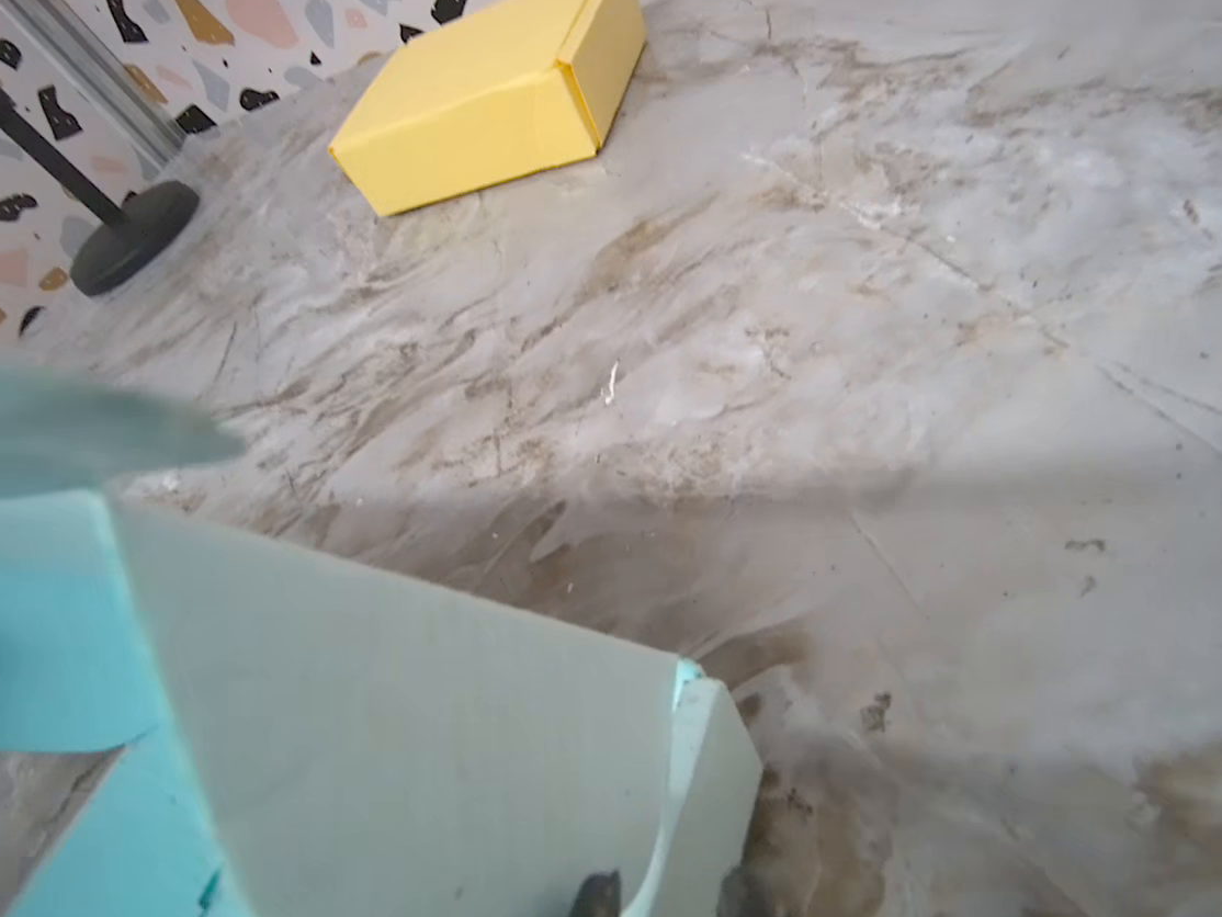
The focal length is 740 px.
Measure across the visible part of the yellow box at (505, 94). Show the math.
Physical size: about 17.4 cm
Endpoints: (338, 162), (644, 38)
Apparent size = sqrt((644 - 338)^2 + (162 - 38)^2) = 330 px
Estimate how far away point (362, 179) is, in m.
0.405
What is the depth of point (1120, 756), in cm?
14.0
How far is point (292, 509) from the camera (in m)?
0.304
